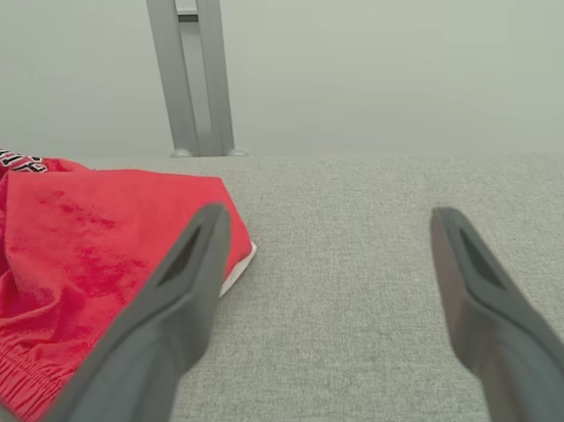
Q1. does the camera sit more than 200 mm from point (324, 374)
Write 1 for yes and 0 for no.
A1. 1

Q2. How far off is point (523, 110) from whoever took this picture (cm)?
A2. Approximately 73.9 cm.

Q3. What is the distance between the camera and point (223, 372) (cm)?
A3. I'd estimate 25.3 cm.

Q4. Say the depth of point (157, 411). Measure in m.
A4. 0.076 m, roughly.

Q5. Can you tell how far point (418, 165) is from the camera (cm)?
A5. 44.0 cm from the camera.

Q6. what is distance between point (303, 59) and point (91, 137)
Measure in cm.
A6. Close to 35.0 cm.

